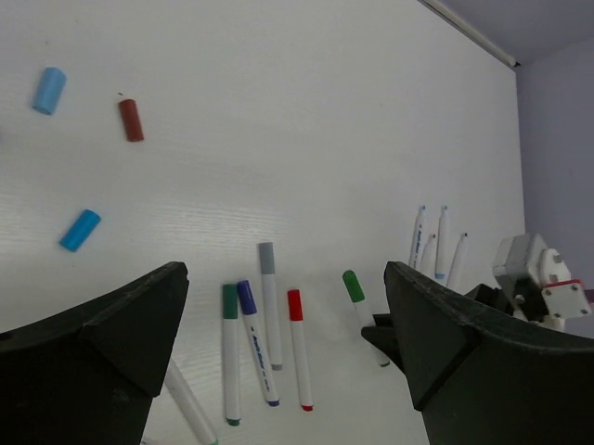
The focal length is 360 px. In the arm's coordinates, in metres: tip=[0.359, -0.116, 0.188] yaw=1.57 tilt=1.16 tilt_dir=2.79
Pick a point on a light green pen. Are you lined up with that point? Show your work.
Light green pen: pixel (355, 292)
Where the gripper would land, going straight down: (157, 275)
Offset right in the picture ≈ 0.154 m
Offset up in the picture ≈ -0.016 m
Picture right, in the arm's axes = (cos(yaw), sin(yaw)) = (cos(1.57), sin(1.57)) = (0.001, 1.000)
Picture up, in the arm's axes = (-sin(yaw), cos(yaw)) = (-1.000, 0.001)
Move = offset right × picture right + offset up × picture up = 0.154 × (0.001, 1.000) + (-0.016) × (-1.000, 0.001) = (0.016, 0.154) m
Goal = tip + move = (0.359, -0.116) + (0.016, 0.154) = (0.375, 0.038) m
Distance to move = √(0.016² + 0.154²) = 0.155 m
Lined up (within 0.02 m)? 0.155 ≥ 0.02, so no
